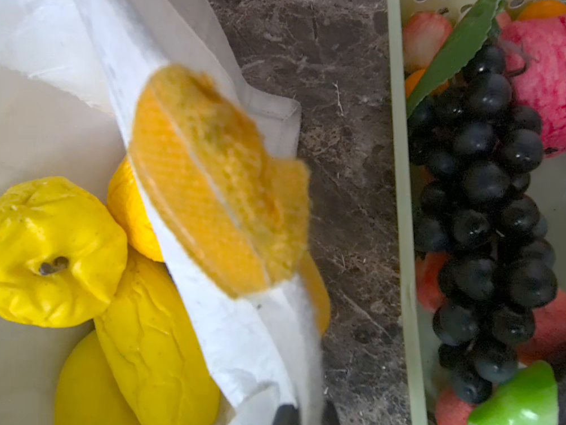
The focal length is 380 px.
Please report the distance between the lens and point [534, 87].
172 mm

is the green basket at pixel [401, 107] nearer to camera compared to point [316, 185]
yes

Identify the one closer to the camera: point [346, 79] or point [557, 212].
point [557, 212]

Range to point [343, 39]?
270 mm

